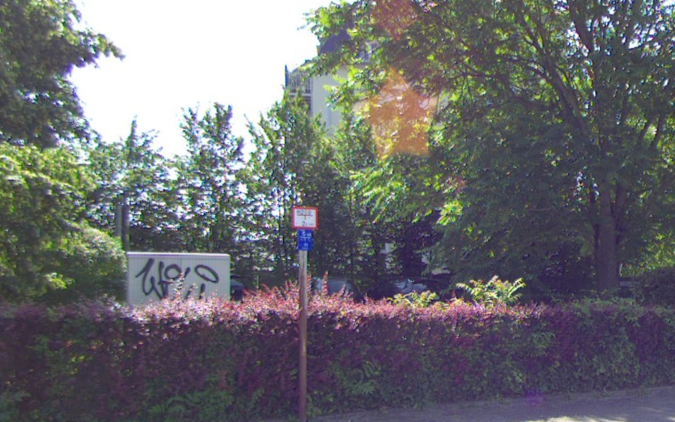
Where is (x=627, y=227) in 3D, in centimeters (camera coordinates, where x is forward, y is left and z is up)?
(1442, -593, -27)

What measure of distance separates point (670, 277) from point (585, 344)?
3.06 m

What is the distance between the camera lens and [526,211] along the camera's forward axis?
14131mm

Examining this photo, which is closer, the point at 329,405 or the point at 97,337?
the point at 97,337

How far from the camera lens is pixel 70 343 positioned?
6.83 meters

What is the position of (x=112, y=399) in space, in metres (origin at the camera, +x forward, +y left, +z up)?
(6.87, 1.92, -1.59)

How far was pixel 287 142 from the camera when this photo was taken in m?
30.2

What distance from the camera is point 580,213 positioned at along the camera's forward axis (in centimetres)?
1442

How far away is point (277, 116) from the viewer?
99.5 ft

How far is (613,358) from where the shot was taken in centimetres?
897

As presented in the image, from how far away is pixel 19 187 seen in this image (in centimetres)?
931

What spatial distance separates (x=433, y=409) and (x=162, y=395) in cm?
273

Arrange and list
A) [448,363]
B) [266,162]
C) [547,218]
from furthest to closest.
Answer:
1. [266,162]
2. [547,218]
3. [448,363]

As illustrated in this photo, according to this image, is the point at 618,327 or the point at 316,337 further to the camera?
the point at 618,327

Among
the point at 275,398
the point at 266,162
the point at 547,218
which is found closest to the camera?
the point at 275,398

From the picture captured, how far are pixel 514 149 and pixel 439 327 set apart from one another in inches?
241

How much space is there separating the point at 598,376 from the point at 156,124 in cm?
2608

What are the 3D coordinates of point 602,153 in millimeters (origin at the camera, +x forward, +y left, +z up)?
(12535, -4643, 1022)

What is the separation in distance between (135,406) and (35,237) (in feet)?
12.0

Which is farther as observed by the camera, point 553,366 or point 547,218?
point 547,218

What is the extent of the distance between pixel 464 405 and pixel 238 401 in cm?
243

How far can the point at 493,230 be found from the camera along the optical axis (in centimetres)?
1502

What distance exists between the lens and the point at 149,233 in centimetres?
3120
